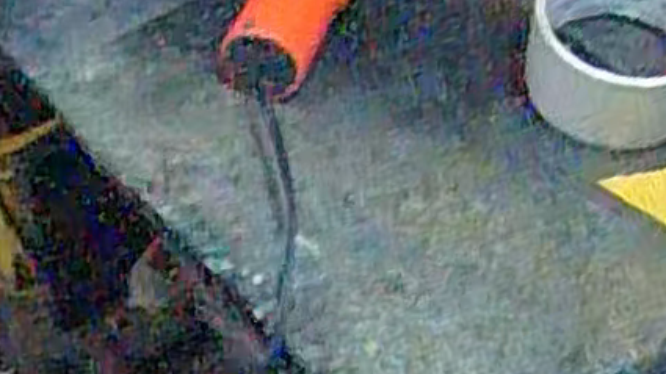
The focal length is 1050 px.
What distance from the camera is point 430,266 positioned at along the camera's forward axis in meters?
0.437

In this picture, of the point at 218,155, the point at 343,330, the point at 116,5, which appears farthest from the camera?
the point at 116,5

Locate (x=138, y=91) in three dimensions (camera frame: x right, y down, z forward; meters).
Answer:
(-0.091, -0.045, 0.486)

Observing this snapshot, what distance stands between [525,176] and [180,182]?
15.3 centimetres

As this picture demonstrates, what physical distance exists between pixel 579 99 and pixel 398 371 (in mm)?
171

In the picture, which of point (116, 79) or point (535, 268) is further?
point (116, 79)

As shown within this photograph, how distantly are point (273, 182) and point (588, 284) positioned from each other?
0.136m

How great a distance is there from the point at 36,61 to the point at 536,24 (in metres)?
0.237

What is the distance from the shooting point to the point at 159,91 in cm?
48.5

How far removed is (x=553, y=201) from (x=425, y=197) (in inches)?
2.25

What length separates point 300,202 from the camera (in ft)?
1.472

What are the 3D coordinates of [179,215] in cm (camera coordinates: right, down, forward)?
(-6.5, 1.2, 43.9)

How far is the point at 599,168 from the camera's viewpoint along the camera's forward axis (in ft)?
1.603

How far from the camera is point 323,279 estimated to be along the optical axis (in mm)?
429

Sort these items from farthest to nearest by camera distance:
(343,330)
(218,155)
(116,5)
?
(116,5) → (218,155) → (343,330)

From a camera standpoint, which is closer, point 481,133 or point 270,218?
point 270,218

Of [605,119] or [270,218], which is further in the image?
[605,119]

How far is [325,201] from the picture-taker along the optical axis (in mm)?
453

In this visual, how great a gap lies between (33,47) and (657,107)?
0.296 metres

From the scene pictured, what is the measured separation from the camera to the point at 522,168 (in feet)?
1.576

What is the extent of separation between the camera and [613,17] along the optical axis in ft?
1.738

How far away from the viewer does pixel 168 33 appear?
50.4 cm

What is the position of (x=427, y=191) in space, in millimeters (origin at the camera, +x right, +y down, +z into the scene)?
(40, 2, 463)
